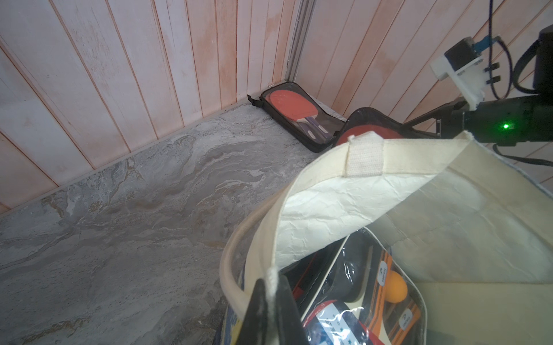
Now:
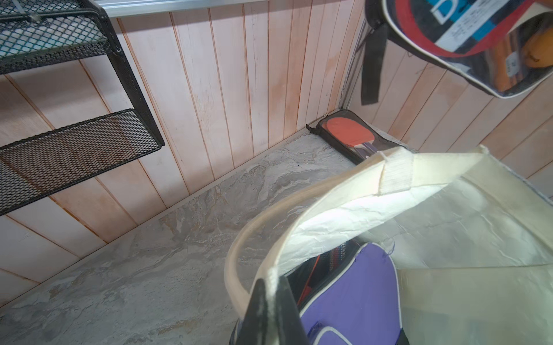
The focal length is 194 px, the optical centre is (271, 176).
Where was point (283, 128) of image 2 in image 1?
[219, 95]
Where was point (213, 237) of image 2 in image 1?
[118, 218]
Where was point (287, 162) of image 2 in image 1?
[221, 132]
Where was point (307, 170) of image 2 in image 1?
[243, 142]
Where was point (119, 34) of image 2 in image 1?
out of view
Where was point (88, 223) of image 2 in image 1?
out of view
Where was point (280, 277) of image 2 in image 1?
on the gripper
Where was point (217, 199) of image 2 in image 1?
[128, 173]
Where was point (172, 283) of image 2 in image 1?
[53, 278]
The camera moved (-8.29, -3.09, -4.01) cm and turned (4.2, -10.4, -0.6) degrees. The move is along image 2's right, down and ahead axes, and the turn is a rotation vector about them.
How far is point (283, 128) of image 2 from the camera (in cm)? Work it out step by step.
Same point in image 1: (219, 95)
Lens distortion: small
Without the rotation = (219, 95) rotated by (-4.2, 10.4, 0.6) degrees = (257, 113)
Shift in x = 257 - 283 = -26 px
Pixels from centre = 257 - 271 = -14 px
Depth = (focal length * move right - pixels from centre * move ahead) / shift = (194 * (-8.29) - (-14) * (-4.01)) / (-26) = (-1608.26 - 56.14) / (-26) = -1664.4 / (-26) = 64.0 cm
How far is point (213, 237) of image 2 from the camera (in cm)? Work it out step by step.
Same point in image 1: (118, 218)
Lens distortion: small
Without the rotation = (118, 218) rotated by (-4.2, 10.4, 0.6) degrees = (166, 226)
Shift in x = 166 - 213 = -47 px
Pixels from centre = 166 - 271 = -105 px
Depth = (focal length * move right - pixels from centre * move ahead) / shift = (194 * (-8.29) - (-105) * (-4.01)) / (-47) = (-1608.26 - 421.05) / (-47) = -2029.31 / (-47) = 43.2 cm
